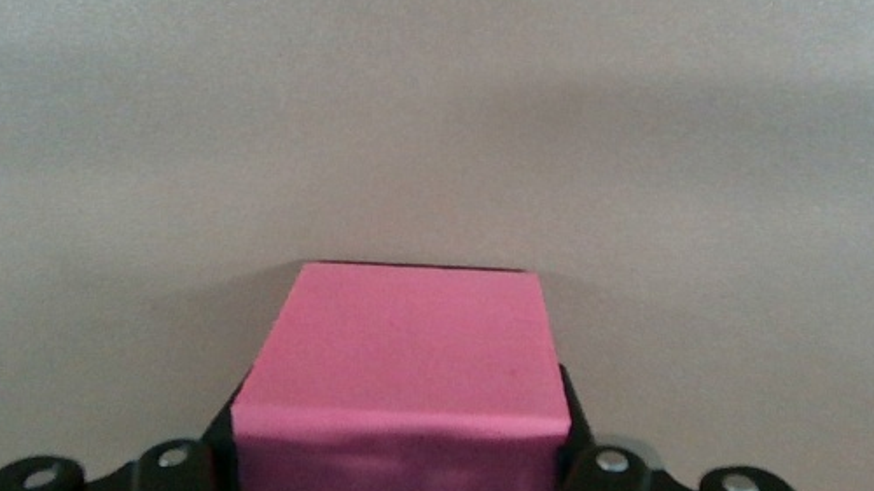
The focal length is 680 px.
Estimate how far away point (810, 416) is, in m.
0.184
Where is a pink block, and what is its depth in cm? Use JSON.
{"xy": [402, 413], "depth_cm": 11.8}
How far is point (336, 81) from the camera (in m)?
0.161
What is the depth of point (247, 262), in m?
0.172
